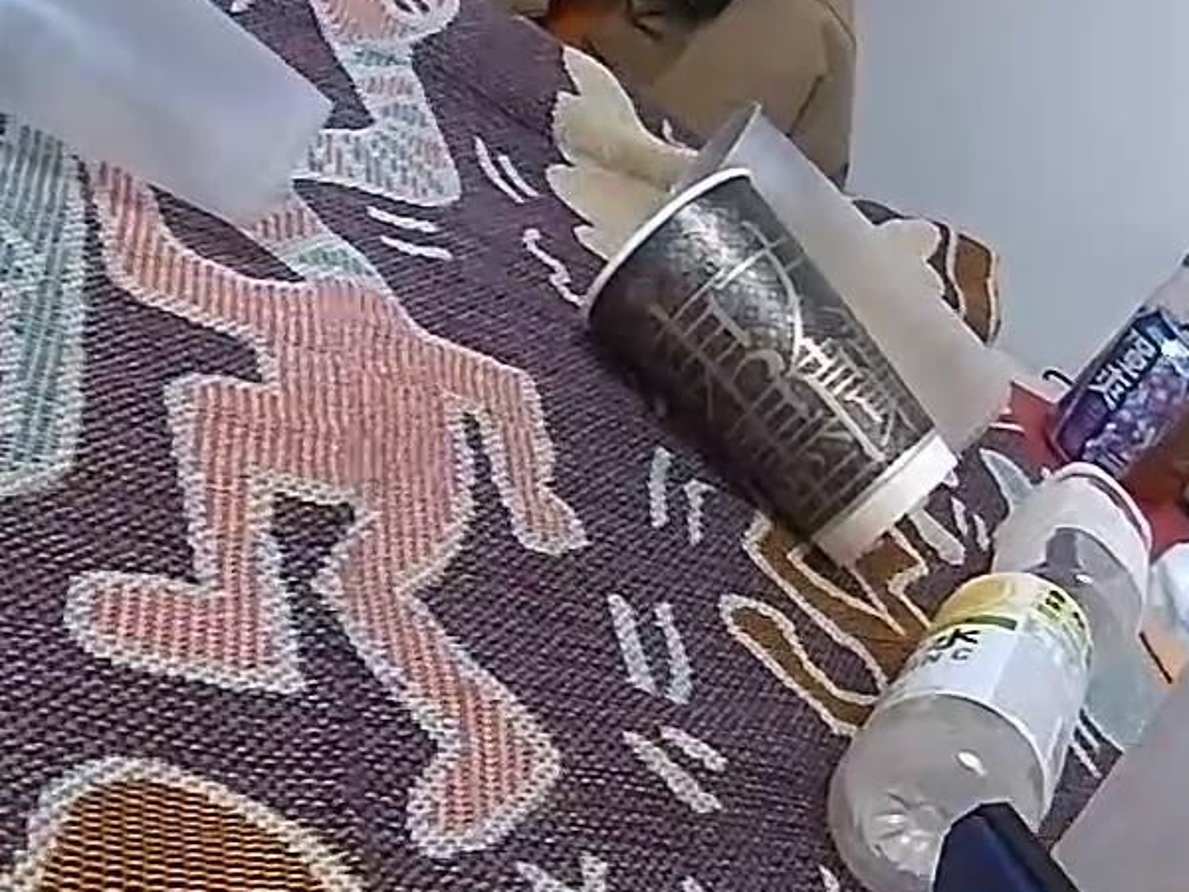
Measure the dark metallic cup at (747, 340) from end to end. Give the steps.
True size ~ 13.9 cm
Edge pixels: (646, 223), (901, 518)
Apparent size = sqrt((901 - 646)**2 + (518 - 223)**2) = 390 px
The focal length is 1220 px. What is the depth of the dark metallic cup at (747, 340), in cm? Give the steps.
Depth = focal length * true size / apparent size = 1220 * 13.9 / 390 = 43.5 cm
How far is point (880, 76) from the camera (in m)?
1.73
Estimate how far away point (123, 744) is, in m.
0.25
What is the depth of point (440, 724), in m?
0.30
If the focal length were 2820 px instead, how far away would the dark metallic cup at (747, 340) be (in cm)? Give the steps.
Depth = focal length * true size / apparent size = 2820 * 13.9 / 390 = 100.5 cm
